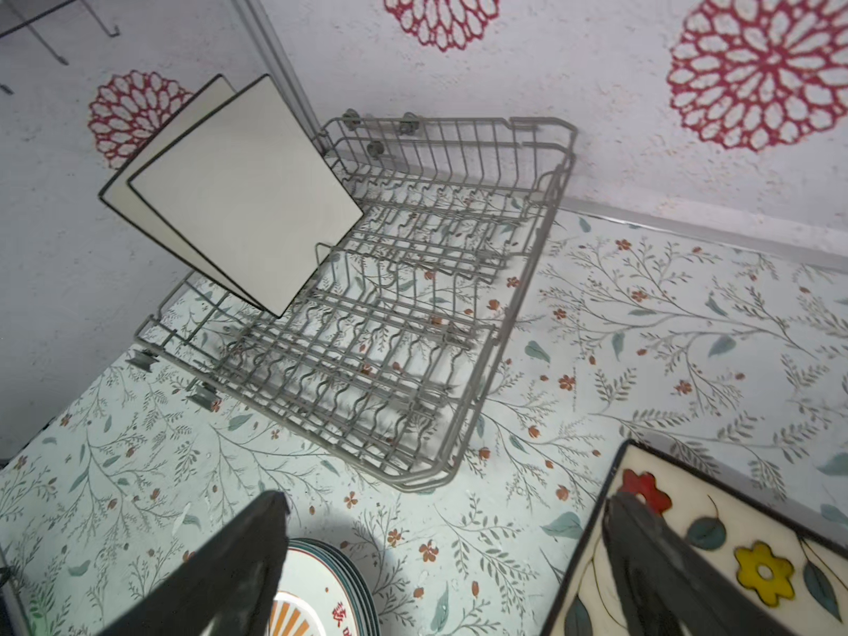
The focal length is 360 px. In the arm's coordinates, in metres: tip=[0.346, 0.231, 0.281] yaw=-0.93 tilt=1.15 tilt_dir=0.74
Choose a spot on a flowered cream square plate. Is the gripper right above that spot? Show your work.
Flowered cream square plate: pixel (820, 592)
Spot straight below the gripper: (518, 578)
Offset right in the image ≈ 0.202 m
Offset up in the image ≈ -0.013 m
Image right, in the arm's axes = (cos(yaw), sin(yaw)) = (cos(-0.93), sin(-0.93)) = (0.598, -0.802)
Image up, in the arm's axes = (-sin(yaw), cos(yaw)) = (0.802, 0.598)
Move = offset right × image right + offset up × image up = 0.202 × (0.598, -0.802) + (-0.013) × (0.802, 0.598) = (0.110, -0.170) m
New position = tip + move = (0.346, 0.231) + (0.110, -0.170) = (0.456, 0.061) m
Distance to move = √(0.110² + (-0.170)²) = 0.202 m
Lined up (within 0.02 m)? 0.202 ≥ 0.02, so no
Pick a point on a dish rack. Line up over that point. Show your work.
Dish rack: pixel (372, 367)
Spot straight below the gripper: (518, 578)
Offset right in the image ≈ -0.151 m
Offset up in the image ≈ 0.202 m
Image right, in the arm's axes = (cos(yaw), sin(yaw)) = (cos(-0.93), sin(-0.93)) = (0.598, -0.802)
Image up, in the arm's axes = (-sin(yaw), cos(yaw)) = (0.802, 0.598)
Move = offset right × image right + offset up × image up = -0.151 × (0.598, -0.802) + 0.202 × (0.802, 0.598) = (0.072, 0.242) m
New position = tip + move = (0.346, 0.231) + (0.072, 0.242) = (0.418, 0.473) m
Distance to move = √(0.072² + 0.242²) = 0.252 m
Lined up already (within 0.02 m)? 0.252 ≥ 0.02, so no
